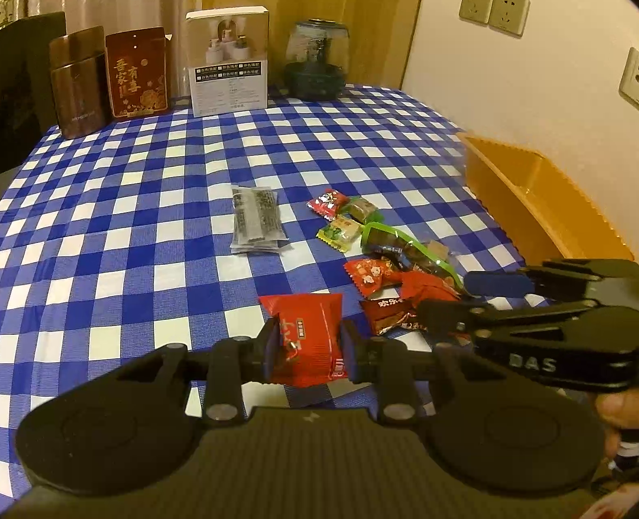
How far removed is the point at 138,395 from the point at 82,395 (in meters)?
0.016

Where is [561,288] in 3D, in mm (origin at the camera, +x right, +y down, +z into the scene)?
(157, 20, 148)

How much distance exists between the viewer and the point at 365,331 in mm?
212

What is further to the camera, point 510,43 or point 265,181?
point 510,43

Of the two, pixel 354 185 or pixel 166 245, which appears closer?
pixel 166 245

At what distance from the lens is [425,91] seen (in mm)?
629

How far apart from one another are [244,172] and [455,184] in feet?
0.926

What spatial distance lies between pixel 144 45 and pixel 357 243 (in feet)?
1.511

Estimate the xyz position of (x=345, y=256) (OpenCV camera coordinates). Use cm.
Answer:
(2.3, -0.3, 26.5)

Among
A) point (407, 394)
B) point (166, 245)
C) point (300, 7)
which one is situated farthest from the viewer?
point (300, 7)

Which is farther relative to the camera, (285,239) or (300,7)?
(300,7)

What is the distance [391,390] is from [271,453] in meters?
0.035

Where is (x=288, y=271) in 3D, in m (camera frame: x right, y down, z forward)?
(-0.025, 0.009, 0.249)

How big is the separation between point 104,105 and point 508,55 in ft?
2.464

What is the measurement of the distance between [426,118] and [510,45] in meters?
0.254

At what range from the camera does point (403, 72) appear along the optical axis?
667 mm

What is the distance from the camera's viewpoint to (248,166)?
1.149 feet

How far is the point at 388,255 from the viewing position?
0.250 meters

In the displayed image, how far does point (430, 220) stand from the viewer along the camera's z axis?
31.8 centimetres

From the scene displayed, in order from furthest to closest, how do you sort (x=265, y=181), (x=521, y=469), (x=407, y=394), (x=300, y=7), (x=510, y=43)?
(x=300, y=7) → (x=510, y=43) → (x=265, y=181) → (x=407, y=394) → (x=521, y=469)

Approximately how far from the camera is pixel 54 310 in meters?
0.177

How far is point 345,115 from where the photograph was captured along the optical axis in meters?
0.501

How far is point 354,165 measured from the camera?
1.240 feet
